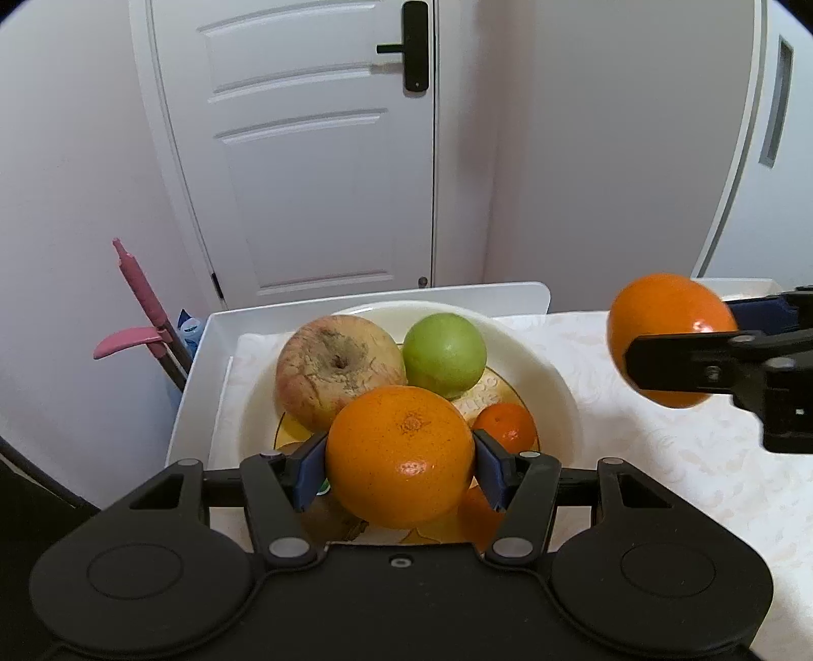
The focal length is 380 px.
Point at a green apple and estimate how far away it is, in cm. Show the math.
Pixel: (444, 347)
Edge pixels: (405, 339), (484, 368)
Apparent size = sqrt((484 - 405)^2 + (368 - 339)^2) = 84 px
Physical size ≈ 5.2 cm
Distance from the camera = focal length * physical size / apparent size = 380 * 5.2 / 84 = 23.5 cm
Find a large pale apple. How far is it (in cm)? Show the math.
Pixel: (340, 356)
Edge pixels: (279, 398), (388, 335)
Apparent size = sqrt((388 - 279)^2 + (398 - 335)^2) = 126 px
Physical size ≈ 6.8 cm
Distance from the camera = focal length * physical size / apparent size = 380 * 6.8 / 126 = 20.5 cm
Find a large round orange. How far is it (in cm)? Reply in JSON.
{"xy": [399, 455], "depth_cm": 11.8}
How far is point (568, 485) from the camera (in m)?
0.09
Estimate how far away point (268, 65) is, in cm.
72.9
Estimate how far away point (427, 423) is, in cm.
12.7
